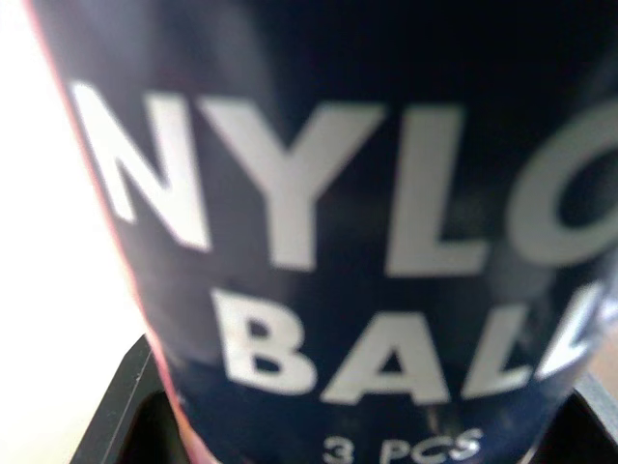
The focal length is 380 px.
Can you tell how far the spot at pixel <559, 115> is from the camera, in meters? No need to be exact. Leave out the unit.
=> 0.03
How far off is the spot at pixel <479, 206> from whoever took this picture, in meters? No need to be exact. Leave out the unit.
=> 0.04
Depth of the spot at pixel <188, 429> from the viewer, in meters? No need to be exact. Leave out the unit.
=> 0.06
